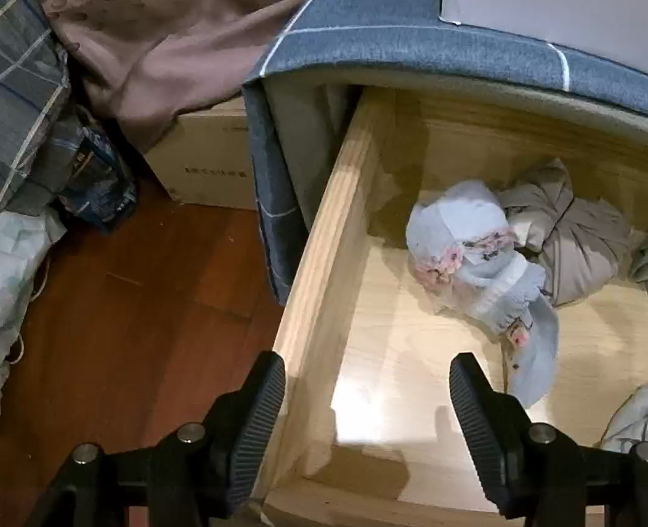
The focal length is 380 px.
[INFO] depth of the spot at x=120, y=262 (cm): 69.1
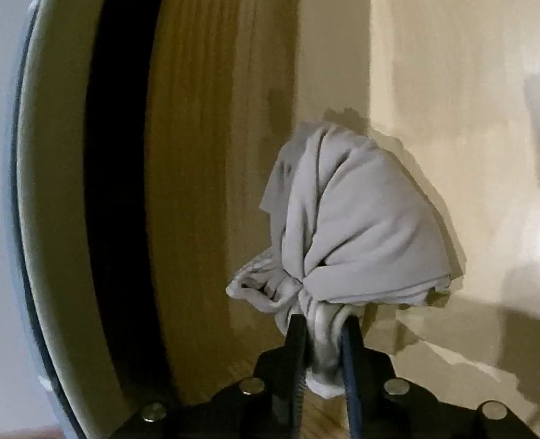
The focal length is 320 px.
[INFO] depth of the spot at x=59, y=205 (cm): 10.6
